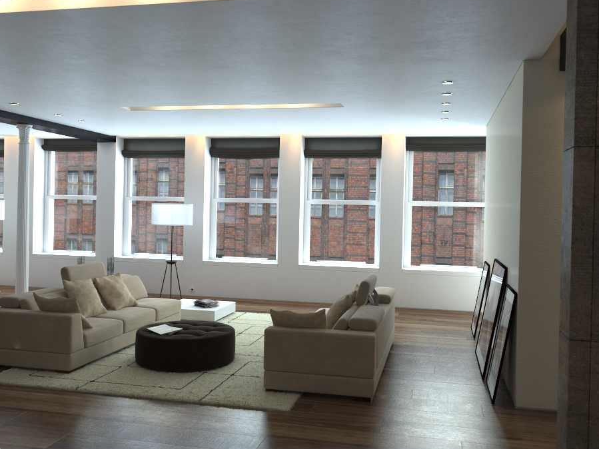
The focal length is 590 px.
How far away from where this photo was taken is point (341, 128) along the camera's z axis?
949 cm

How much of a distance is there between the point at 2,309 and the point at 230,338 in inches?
92.0

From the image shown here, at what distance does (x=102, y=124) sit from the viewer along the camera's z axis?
9.68 m

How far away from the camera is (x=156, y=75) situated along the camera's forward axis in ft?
19.6

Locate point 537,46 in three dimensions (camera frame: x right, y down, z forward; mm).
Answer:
(1880, -1403, 4614)

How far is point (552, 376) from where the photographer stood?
198 inches

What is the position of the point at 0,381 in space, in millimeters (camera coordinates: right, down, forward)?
(-2775, 1455, 5557)

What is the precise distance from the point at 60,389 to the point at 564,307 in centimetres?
433

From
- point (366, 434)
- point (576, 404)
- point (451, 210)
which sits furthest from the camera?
point (451, 210)

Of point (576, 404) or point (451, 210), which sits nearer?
point (576, 404)

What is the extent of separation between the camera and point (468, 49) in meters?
4.74

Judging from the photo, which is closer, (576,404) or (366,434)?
(576,404)

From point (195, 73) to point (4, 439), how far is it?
3.57 metres

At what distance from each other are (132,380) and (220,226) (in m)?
5.86

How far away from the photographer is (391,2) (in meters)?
3.72

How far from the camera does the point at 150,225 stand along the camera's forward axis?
38.3ft

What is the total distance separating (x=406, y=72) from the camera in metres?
5.59

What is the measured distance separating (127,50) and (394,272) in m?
6.52

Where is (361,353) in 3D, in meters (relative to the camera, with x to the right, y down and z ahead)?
(0.54, 1.12, 5.16)

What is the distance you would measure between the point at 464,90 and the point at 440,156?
412 cm

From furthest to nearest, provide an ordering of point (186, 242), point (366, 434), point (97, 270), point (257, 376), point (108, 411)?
1. point (186, 242)
2. point (97, 270)
3. point (257, 376)
4. point (108, 411)
5. point (366, 434)

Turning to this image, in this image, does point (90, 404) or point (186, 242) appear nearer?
point (90, 404)

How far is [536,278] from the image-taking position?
503 cm
